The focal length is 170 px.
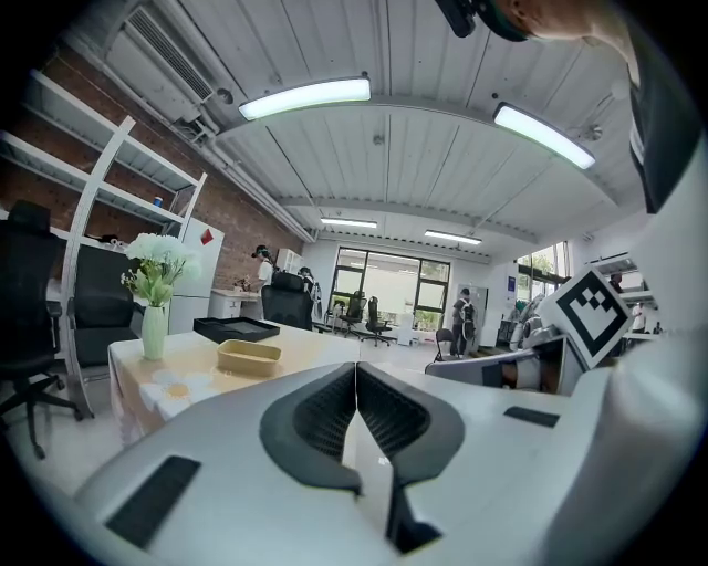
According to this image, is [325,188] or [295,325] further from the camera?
[325,188]

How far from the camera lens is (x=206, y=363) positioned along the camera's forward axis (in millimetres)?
314

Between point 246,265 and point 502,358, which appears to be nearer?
point 502,358

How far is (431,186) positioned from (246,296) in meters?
3.304

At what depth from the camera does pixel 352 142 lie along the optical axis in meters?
1.690

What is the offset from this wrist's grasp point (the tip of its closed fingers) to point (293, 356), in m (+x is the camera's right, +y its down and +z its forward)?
(-0.211, 0.195, 0.415)

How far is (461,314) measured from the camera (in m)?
3.208

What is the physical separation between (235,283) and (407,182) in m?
3.357

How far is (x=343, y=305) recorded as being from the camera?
441.4cm

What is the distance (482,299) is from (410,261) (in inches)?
86.97

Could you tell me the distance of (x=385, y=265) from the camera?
442.1 centimetres

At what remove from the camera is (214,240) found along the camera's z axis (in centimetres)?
159.0

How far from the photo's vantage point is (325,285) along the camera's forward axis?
14.501 ft

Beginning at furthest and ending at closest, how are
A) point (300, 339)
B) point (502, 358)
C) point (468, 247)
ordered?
point (468, 247), point (300, 339), point (502, 358)

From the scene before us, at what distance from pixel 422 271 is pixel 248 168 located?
449.1cm

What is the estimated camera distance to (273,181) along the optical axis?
2659mm

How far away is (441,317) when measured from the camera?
13.476ft

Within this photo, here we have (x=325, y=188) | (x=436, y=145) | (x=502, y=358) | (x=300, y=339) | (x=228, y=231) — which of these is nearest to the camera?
(x=502, y=358)

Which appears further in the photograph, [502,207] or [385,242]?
[385,242]

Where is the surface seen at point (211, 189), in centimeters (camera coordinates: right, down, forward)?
(-207.2, -138.5, 181.9)

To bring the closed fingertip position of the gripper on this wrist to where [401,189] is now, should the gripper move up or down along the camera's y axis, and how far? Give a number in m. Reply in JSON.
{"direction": "up", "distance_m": 1.591}

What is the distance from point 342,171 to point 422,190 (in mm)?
1290

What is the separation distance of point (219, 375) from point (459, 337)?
408.6cm

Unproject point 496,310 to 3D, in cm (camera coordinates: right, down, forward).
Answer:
(393.8, 72.7, 376.9)

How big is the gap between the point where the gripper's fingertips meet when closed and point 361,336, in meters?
4.179

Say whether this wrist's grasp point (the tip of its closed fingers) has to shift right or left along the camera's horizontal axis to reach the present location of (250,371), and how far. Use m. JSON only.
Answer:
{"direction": "left", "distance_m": 0.255}

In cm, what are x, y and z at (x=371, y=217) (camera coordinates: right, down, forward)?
(39.6, -149.2, 357.3)
